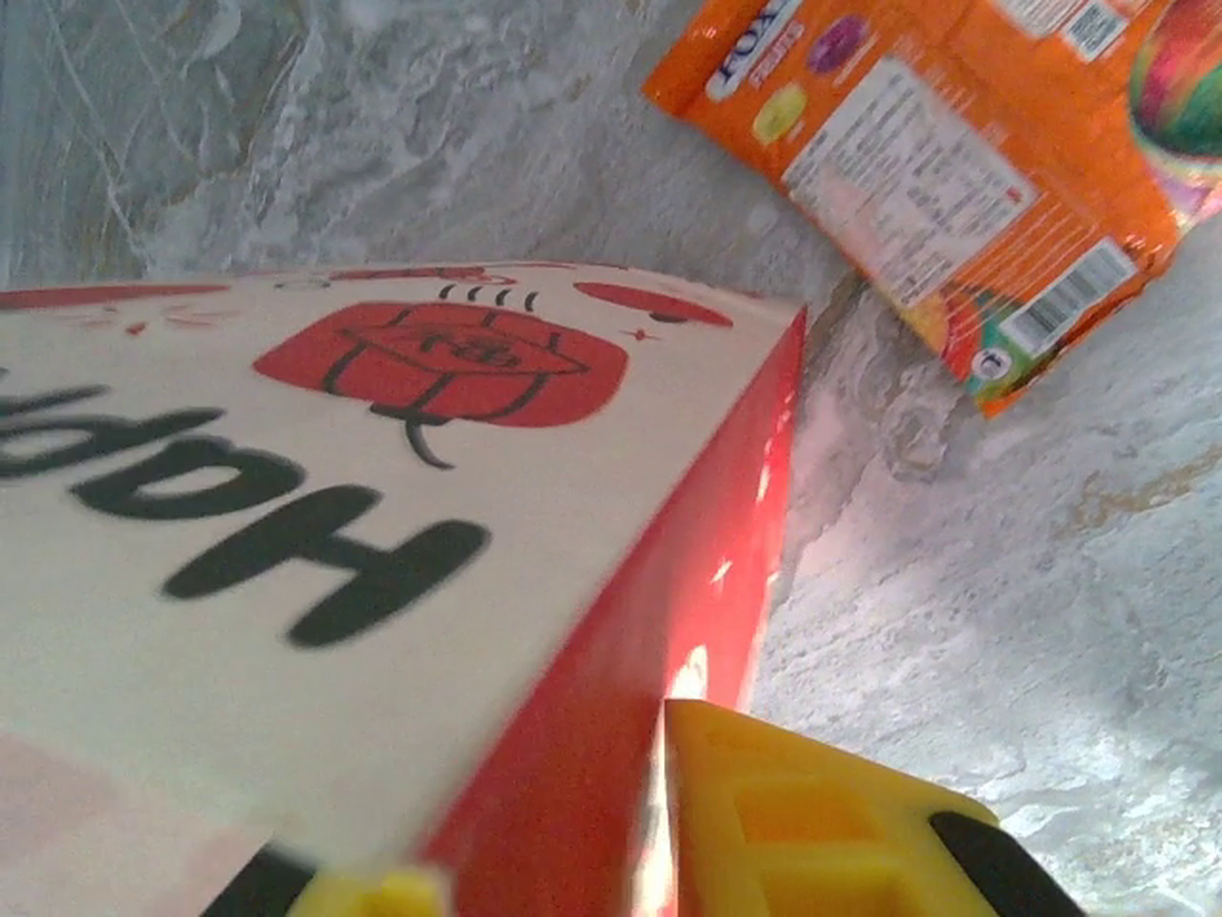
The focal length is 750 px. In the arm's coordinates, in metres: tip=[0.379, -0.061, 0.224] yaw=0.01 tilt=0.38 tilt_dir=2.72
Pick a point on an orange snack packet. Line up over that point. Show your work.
Orange snack packet: at (951, 138)
Going straight down, the gripper lands at: (818, 403)
Gap right in the picture ≈ 0.035 m
Gap up in the picture ≈ 0.086 m
Picture right, in the arm's axes = (cos(yaw), sin(yaw)) = (cos(0.01), sin(0.01)) = (1.000, 0.010)
Picture up, in the arm's axes = (-sin(yaw), cos(yaw)) = (-0.010, 1.000)
Move = gap right × picture right + gap up × picture up = 0.035 × (1.000, 0.010) + 0.086 × (-0.010, 1.000) = (0.034, 0.086) m
Target = tip + move = (0.379, -0.061) + (0.034, 0.086) = (0.413, 0.025) m
Distance to move = √(0.034² + 0.086²) = 0.092 m
Lined up before moving (within 0.02 m)? 0.092 ≥ 0.02, so no
